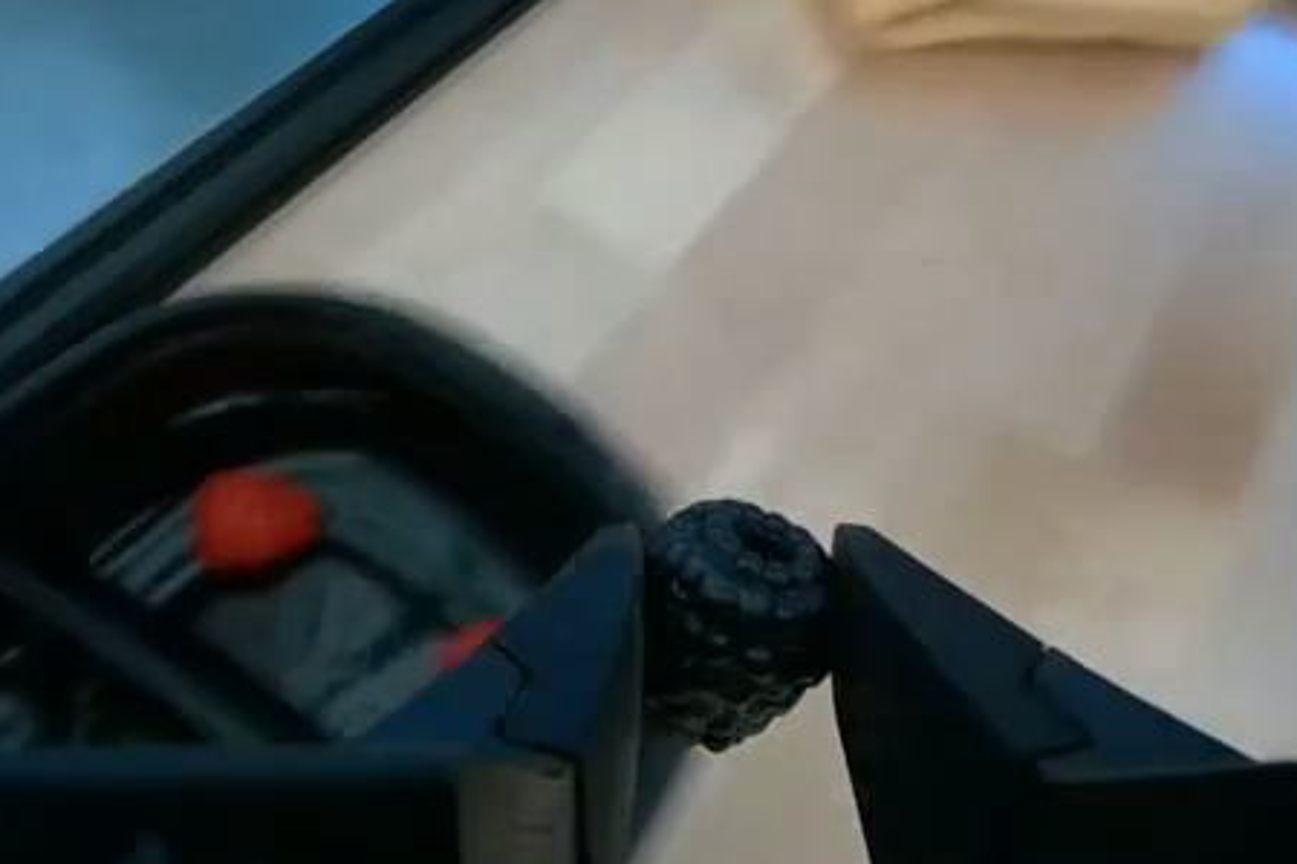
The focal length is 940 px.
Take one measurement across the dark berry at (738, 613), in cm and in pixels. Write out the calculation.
True span ≈ 2.7 cm
Endpoints: (738, 501), (738, 744)
Span in the image = 744 - 501 = 243 px
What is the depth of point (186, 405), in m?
0.210
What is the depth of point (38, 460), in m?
0.191
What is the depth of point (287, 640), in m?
0.213
